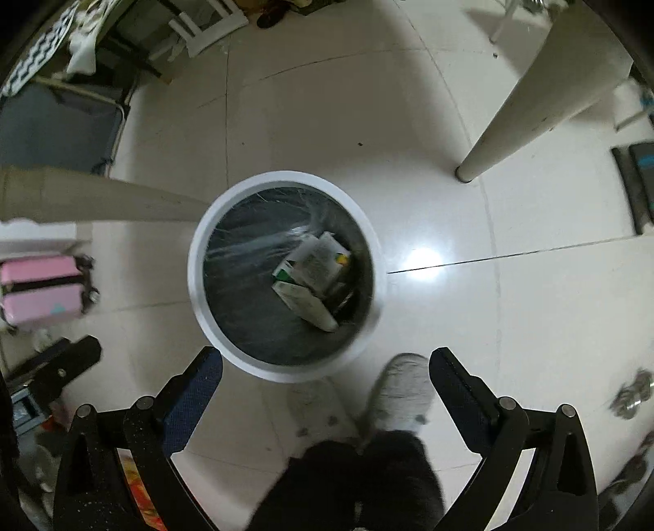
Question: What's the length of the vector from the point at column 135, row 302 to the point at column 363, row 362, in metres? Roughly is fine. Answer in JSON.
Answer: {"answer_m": 0.67}

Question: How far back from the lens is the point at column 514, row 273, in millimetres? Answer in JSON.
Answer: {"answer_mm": 420}

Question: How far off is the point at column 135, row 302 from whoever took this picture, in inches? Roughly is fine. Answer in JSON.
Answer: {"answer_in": 24}

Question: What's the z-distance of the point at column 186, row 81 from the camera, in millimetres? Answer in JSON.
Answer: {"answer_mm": 526}

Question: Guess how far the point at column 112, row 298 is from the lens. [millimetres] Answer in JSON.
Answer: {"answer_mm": 632}

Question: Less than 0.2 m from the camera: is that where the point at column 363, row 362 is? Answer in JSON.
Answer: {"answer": false}

